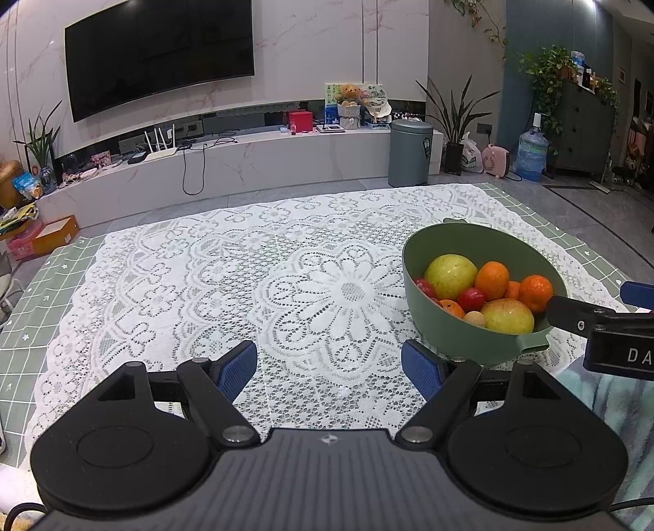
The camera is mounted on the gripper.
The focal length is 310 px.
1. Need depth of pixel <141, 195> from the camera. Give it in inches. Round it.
60
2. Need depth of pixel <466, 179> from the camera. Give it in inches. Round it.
76
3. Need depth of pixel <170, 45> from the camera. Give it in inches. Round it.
47
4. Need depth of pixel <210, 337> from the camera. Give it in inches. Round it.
13
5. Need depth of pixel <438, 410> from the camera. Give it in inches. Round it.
3
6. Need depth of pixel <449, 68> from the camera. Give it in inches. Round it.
68
